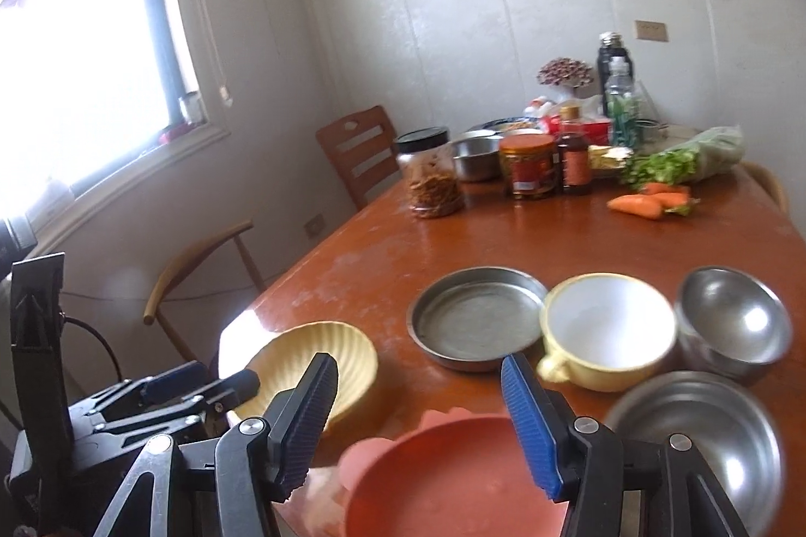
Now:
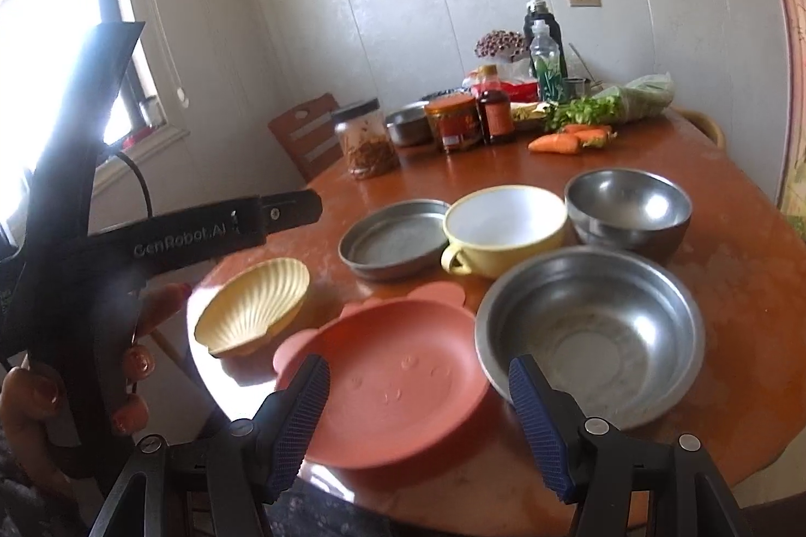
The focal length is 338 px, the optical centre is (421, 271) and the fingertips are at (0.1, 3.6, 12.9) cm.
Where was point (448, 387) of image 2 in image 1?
[540, 522]
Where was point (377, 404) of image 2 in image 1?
[460, 532]
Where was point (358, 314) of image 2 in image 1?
[442, 427]
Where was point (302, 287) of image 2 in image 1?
[368, 373]
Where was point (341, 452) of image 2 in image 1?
out of view
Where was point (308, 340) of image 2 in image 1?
[383, 452]
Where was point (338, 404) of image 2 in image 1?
[416, 528]
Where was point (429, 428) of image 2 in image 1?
out of view
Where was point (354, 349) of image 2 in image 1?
[437, 465]
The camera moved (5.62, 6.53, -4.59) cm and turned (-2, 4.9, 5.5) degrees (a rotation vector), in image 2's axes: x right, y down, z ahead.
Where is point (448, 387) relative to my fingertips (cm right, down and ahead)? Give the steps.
Match in image 1: (540, 522)
Lens distortion: too large to triangulate
Depth ≈ 21.7 cm
Right of the camera ≈ 1.8 cm
Down from the camera ≈ 7.8 cm
From the fingertips = (right, down, depth) − fingertips = (1.8, 7.8, 21.7) − (0.1, 3.6, 12.9) = (1.7, 4.2, 8.8) cm
Is that point where the fingertips would close? no
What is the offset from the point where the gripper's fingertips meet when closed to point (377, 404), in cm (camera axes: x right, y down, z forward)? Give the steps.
Match in image 1: (460, 532)
Lens distortion: too large to triangulate
Depth ≈ 21.8 cm
Right of the camera ≈ -3.0 cm
Down from the camera ≈ 9.1 cm
From the fingertips = (right, down, depth) − fingertips = (-3.0, 9.1, 21.8) − (0.1, 3.6, 12.9) = (-3.1, 5.5, 8.9) cm
Is that point where the fingertips would close? no
